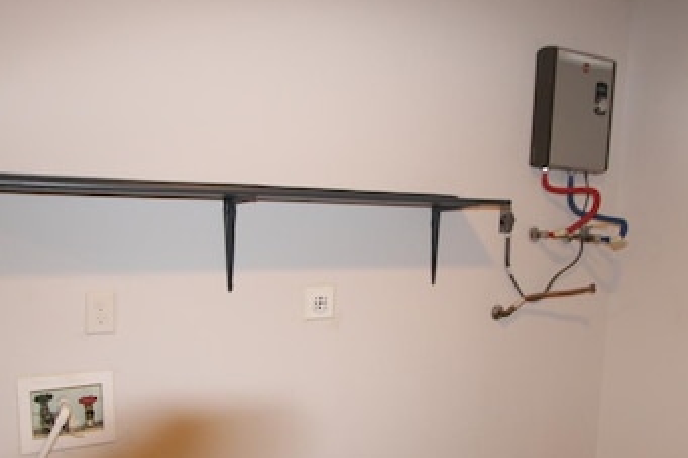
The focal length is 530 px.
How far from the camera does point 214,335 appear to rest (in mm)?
1519

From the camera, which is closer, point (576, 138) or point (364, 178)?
point (364, 178)

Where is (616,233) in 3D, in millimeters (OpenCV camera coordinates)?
(1125, 32, 2249)

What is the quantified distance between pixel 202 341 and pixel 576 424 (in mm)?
1672

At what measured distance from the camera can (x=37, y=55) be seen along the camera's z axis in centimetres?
133

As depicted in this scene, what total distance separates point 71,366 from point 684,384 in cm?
217

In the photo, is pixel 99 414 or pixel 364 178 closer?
pixel 99 414

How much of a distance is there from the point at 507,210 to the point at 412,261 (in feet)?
1.36

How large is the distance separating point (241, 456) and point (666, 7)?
2.30 metres

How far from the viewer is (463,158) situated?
1943 mm

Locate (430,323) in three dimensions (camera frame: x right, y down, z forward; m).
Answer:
(0.31, 0.35, 1.88)

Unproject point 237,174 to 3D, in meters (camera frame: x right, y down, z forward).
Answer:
(-0.32, -0.15, 1.55)

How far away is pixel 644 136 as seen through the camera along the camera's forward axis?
224 centimetres

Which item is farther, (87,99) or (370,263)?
(370,263)

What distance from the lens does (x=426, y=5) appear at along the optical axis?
1859mm

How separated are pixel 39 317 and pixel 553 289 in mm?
1837

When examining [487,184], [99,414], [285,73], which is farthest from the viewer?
[487,184]

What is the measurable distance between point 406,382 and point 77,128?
1.30m

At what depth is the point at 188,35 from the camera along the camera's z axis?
150 cm

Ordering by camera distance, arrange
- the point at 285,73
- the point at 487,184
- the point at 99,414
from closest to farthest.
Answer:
the point at 99,414 < the point at 285,73 < the point at 487,184

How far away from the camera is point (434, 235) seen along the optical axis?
179 cm

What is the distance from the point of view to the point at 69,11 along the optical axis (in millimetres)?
1368

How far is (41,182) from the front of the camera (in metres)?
1.08
